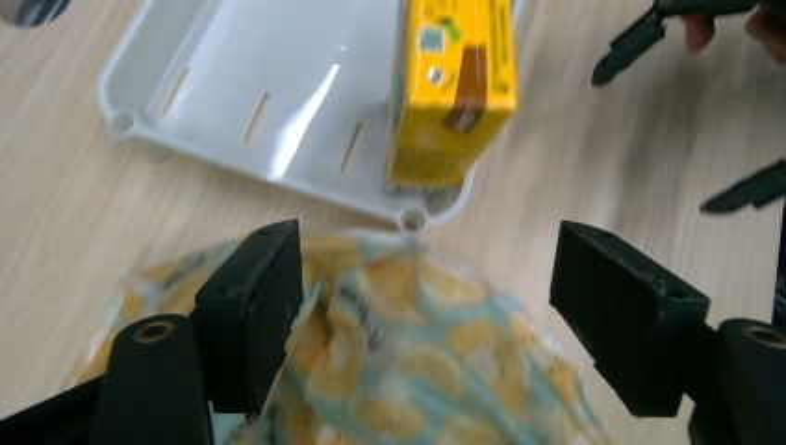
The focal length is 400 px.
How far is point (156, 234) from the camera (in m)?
0.234
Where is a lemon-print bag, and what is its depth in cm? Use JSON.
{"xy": [408, 369], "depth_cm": 17.2}
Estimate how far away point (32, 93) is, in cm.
24.9
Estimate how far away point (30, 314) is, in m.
0.220
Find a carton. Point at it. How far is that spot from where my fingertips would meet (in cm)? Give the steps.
Where the fingertips would meet: pixel (427, 249), depth ≈ 11.4 cm
Carton: pixel (455, 84), depth ≈ 14.3 cm
Ahead = object depth - fingertip depth = 14.3 - 11.4 = 2.9 cm
Right of the fingertips ≈ 1.2 cm
Down from the fingertips ≈ -5.7 cm
Total distance = √(ahead² + right² + down²) = √(2.9² + 1.2² + (-5.7)²) = 6.5 cm
